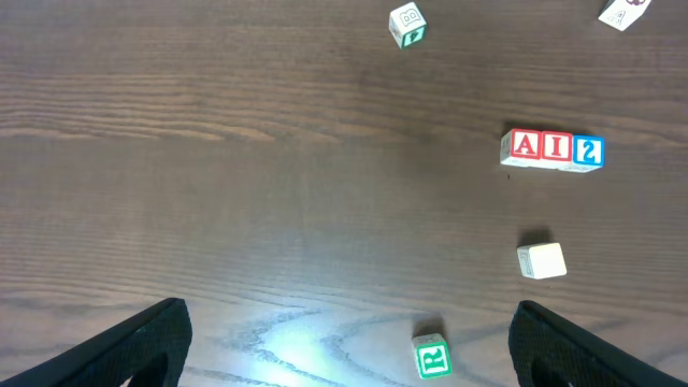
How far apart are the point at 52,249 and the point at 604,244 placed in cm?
59.9

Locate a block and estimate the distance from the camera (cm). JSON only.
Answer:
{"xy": [525, 145], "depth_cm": 34.4}

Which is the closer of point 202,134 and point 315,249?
point 315,249

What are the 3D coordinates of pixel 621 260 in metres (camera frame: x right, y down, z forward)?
(0.280, 0.068, 0.352)

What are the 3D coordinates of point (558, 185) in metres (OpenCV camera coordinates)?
(0.224, -0.009, 0.367)

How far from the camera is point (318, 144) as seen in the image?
1.278 feet

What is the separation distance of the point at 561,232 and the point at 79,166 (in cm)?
54.2

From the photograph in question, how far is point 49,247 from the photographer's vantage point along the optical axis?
1.283 feet

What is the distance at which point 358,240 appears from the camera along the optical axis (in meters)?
0.371

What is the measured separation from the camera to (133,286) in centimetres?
37.9

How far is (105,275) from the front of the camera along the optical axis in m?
0.383

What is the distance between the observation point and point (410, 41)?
1.284 ft

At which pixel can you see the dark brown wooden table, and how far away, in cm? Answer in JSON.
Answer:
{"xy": [215, 161], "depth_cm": 39.4}

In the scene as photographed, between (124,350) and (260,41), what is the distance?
408 millimetres

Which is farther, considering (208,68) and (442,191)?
(208,68)

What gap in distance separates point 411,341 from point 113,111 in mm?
427

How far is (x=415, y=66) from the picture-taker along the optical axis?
0.396m

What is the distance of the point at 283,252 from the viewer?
0.374 metres
